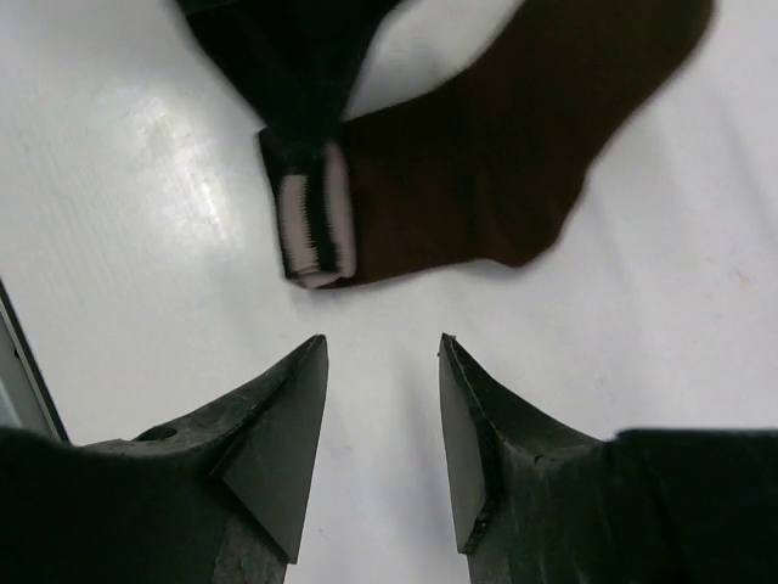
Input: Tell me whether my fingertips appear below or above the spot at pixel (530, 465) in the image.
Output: above
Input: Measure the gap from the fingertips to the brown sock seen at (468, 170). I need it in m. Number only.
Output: 0.121
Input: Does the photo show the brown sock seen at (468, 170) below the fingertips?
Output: no
